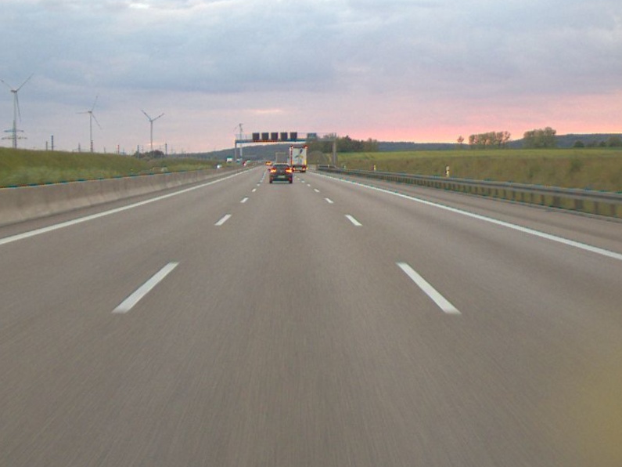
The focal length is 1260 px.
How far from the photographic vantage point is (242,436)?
7.17m

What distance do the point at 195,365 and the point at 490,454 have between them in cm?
334

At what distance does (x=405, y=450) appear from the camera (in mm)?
6920

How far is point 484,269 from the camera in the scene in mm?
18501

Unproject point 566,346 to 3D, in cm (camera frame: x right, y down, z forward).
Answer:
(218, 91, 1081)

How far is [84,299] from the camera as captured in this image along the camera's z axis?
14097mm

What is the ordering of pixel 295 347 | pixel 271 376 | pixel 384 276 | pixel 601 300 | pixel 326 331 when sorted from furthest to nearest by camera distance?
pixel 384 276 > pixel 601 300 > pixel 326 331 > pixel 295 347 > pixel 271 376

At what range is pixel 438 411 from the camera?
7938 millimetres

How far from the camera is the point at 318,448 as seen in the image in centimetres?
695

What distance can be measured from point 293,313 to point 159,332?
6.24 feet

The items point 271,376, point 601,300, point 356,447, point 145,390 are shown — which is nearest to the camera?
point 356,447

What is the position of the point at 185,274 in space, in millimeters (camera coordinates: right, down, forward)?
(-1718, 534, 17292)

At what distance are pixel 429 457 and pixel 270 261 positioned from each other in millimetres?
13021

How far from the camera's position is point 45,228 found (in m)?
28.2

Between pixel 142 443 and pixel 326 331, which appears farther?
pixel 326 331

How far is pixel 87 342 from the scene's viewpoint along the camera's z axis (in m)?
10.7

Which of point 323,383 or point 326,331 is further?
point 326,331

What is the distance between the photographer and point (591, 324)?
12235mm

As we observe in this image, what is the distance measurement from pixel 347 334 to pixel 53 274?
6684 mm

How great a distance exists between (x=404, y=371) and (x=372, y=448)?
247 centimetres

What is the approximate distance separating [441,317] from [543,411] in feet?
15.8

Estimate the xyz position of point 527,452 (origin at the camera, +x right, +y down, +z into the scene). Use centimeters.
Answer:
(116, 111, 683)

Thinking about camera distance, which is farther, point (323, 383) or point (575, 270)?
point (575, 270)
